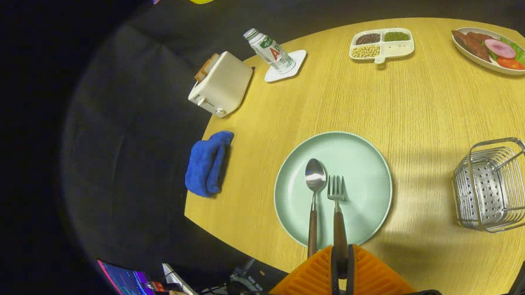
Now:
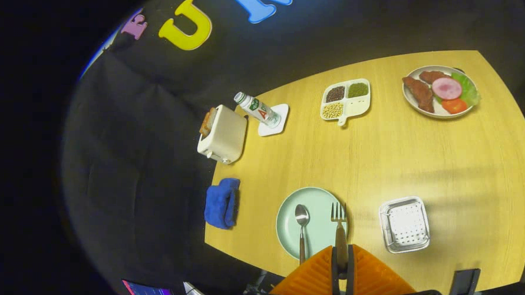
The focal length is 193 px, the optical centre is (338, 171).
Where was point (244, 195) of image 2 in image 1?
[237, 153]
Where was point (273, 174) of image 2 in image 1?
[278, 124]
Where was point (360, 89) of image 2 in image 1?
[399, 35]
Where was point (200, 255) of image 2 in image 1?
[180, 231]
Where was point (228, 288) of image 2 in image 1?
[213, 271]
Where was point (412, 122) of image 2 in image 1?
[467, 71]
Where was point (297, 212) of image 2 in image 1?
[309, 170]
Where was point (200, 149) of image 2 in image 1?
[191, 96]
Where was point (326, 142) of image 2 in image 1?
[357, 83]
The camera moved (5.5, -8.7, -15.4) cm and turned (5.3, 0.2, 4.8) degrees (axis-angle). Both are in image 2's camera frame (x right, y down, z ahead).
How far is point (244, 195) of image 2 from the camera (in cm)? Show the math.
Match in image 1: (237, 153)
Lens distortion: too large to triangulate
Depth by eye ≈ 61.7 cm
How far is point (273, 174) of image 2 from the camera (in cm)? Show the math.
Match in image 1: (278, 124)
Lens distortion: too large to triangulate
Depth by eye ≈ 58.9 cm
